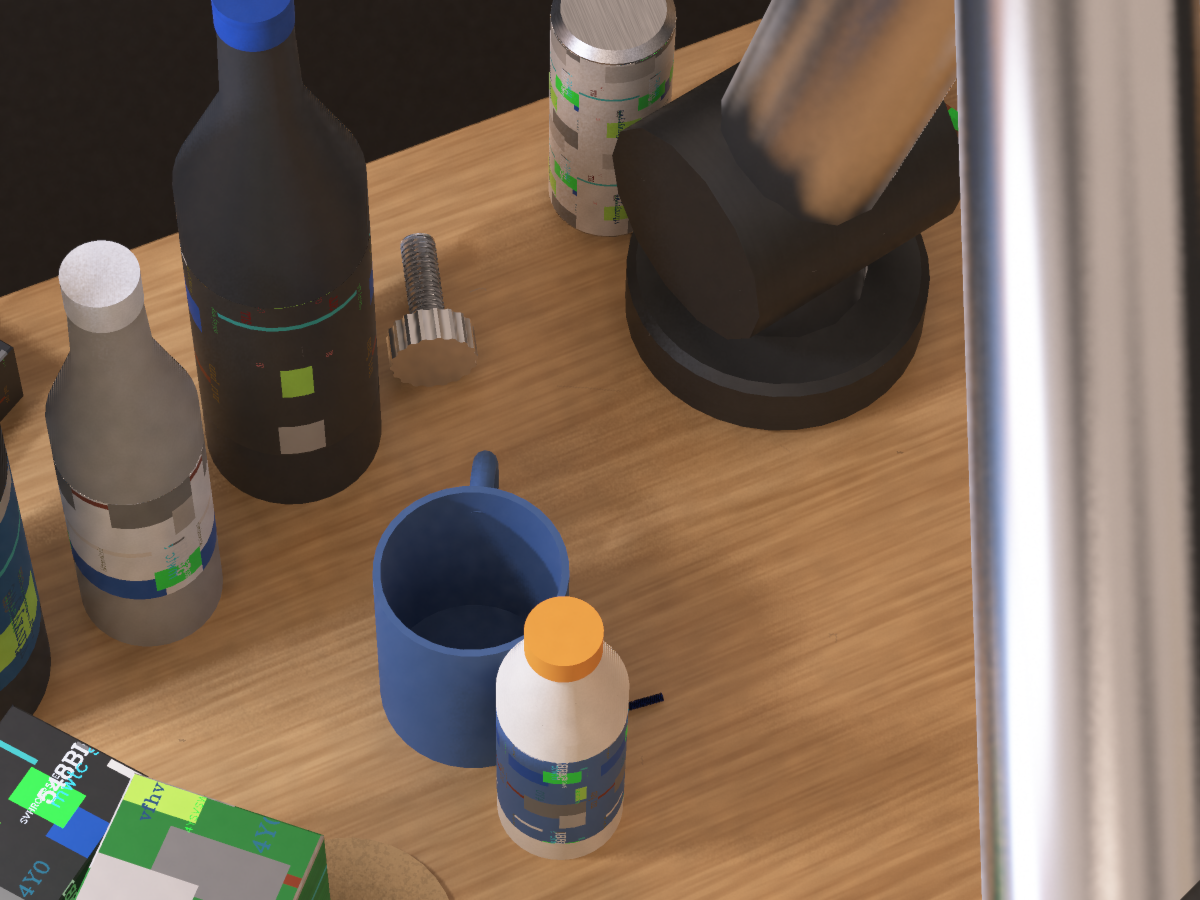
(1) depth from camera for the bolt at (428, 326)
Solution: 5.2 feet
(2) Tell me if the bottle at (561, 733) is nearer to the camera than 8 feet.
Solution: yes
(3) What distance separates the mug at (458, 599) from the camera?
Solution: 5.1 feet
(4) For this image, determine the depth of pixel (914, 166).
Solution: 5.0 feet
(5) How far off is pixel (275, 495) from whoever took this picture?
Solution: 5.2 feet
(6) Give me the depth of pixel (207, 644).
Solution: 5.1 feet
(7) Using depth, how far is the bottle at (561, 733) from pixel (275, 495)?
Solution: 0.7 feet
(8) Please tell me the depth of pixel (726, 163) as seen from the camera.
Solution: 4.9 feet
